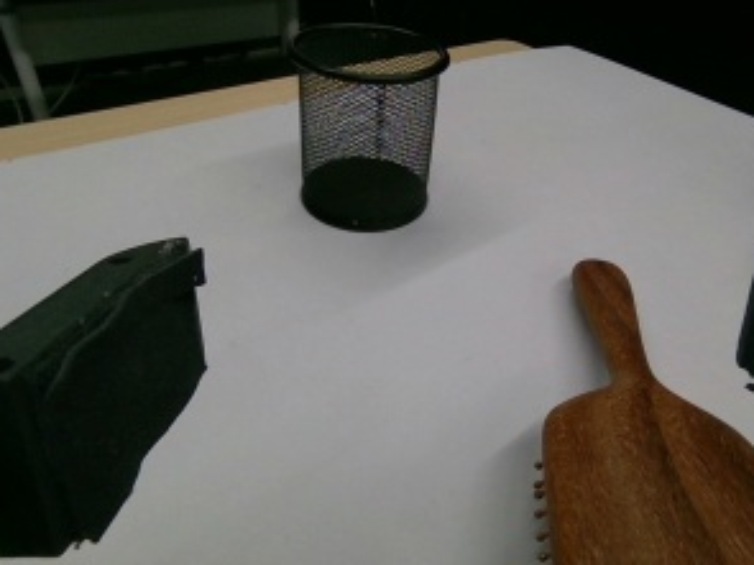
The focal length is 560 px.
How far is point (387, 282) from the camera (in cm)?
30.5
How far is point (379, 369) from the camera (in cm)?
25.8
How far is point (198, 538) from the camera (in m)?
0.191
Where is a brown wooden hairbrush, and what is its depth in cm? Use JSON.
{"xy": [663, 494], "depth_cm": 18.0}
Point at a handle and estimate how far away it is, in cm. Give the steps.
Location: (601, 285)
Edges: (591, 327), (636, 316)
Size in pixels = sqrt((636 - 591)^2 + (327 - 316)^2) = 46 px
Actual size ≈ 2.2 cm
Distance = focal length * actual size / size in pixels = 560 * 2.2 / 46 = 26.8 cm
